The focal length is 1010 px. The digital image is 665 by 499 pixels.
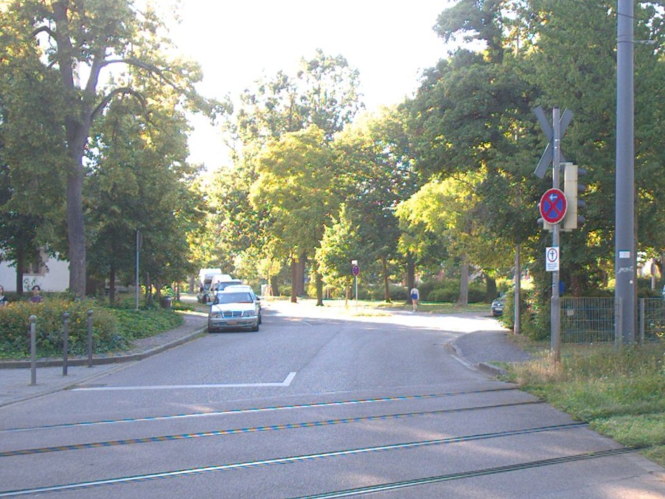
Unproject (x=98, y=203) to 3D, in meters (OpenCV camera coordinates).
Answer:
(-8.37, -1.56, 36.78)

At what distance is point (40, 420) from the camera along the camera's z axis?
11308 millimetres

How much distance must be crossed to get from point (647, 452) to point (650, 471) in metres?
0.82

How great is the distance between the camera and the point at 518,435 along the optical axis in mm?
9920

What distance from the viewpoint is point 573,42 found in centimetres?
2142

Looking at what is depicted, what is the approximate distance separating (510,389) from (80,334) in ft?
34.0

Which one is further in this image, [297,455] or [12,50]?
[12,50]

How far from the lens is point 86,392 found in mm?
14936

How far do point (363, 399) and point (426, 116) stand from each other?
16.1 meters

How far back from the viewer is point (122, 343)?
73.7 feet

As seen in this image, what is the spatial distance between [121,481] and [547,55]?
15581 millimetres

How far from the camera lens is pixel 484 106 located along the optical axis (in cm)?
2393

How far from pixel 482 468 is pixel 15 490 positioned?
11.9ft

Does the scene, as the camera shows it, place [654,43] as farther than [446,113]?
No

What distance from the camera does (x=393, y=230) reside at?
7437 centimetres

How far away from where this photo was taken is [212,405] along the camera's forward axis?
1248 centimetres

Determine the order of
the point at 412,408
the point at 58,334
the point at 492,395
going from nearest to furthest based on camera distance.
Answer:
the point at 412,408 → the point at 492,395 → the point at 58,334

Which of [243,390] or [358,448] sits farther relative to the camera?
[243,390]

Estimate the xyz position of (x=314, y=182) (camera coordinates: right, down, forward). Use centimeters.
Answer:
(-129, -478, 7640)

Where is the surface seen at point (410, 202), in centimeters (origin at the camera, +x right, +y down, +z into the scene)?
(473, -271, 6143)

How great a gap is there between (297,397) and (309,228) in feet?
202

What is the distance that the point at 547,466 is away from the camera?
8235 mm

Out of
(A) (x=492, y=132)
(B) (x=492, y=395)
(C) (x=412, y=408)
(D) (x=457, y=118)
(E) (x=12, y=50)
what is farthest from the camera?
(E) (x=12, y=50)
